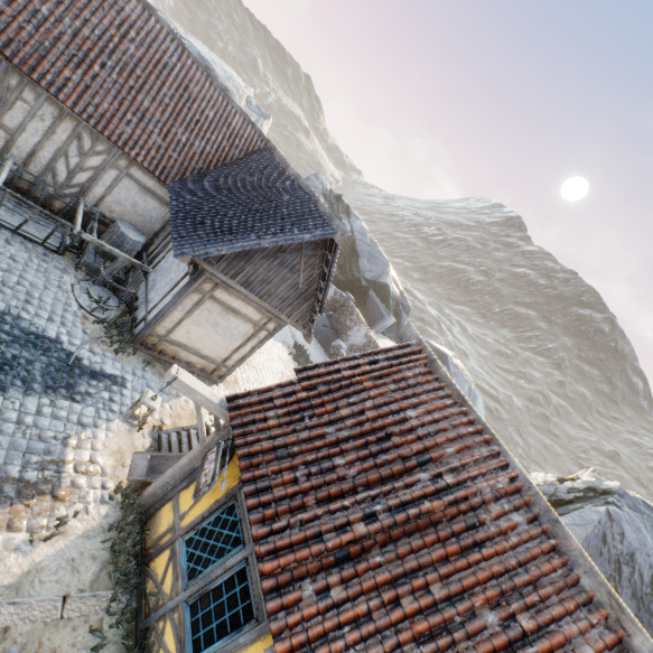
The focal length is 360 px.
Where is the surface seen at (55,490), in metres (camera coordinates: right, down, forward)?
(-4.42, 2.65, 5.82)

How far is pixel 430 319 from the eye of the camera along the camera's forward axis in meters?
51.5

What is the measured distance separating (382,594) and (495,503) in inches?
76.7

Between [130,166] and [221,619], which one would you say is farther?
[130,166]

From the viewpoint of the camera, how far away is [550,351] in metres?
80.4

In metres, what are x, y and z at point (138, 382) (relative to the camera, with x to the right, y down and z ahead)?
(-4.61, 1.36, 8.74)

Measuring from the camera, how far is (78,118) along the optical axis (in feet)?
29.9

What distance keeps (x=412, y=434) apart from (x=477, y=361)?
197ft

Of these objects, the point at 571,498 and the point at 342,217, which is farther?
the point at 342,217

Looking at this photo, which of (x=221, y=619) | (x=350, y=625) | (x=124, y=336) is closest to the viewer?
(x=350, y=625)

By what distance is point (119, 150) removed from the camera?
9.87m

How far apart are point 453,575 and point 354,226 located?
2703 cm

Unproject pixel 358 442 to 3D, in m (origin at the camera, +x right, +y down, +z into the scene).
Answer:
(0.49, 1.77, 5.51)

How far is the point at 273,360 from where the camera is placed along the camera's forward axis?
15.8 m

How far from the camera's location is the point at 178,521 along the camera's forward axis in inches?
234

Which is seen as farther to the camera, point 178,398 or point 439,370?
point 178,398

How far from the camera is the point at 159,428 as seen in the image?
8188 mm

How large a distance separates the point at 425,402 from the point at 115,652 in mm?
5785

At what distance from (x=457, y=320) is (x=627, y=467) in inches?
1381

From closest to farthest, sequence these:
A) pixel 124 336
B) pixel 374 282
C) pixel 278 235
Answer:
pixel 278 235 < pixel 124 336 < pixel 374 282

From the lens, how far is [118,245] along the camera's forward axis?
10.5 m

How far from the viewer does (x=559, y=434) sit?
187 feet

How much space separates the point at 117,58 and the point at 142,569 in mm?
12259
